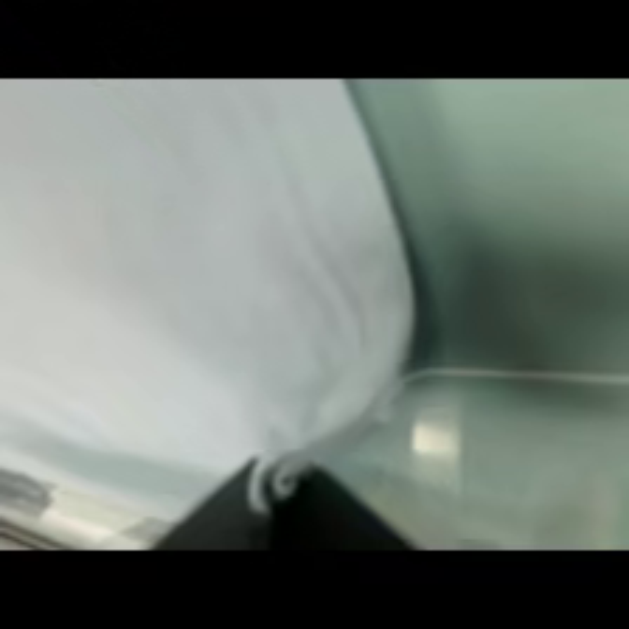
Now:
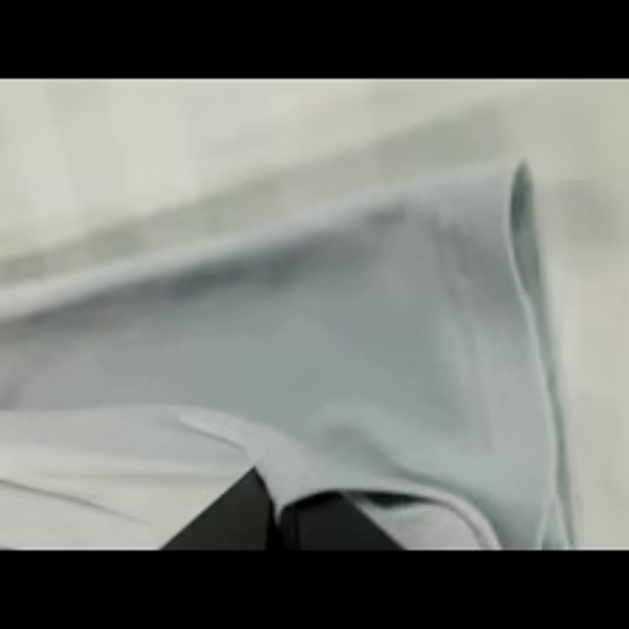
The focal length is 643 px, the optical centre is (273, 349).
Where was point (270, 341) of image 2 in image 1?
out of view
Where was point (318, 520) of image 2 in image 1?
on the gripper
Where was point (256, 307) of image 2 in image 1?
out of view
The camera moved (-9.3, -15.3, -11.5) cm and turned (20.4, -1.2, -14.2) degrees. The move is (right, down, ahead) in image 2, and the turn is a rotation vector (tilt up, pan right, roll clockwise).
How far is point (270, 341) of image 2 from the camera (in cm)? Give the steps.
Match in image 1: out of view, so can't triangulate
Estimated depth ~ 24.8 cm
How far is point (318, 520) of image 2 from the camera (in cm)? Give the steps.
Match in image 1: it moves with the camera, so can't triangulate
Estimated depth ~ 14.6 cm
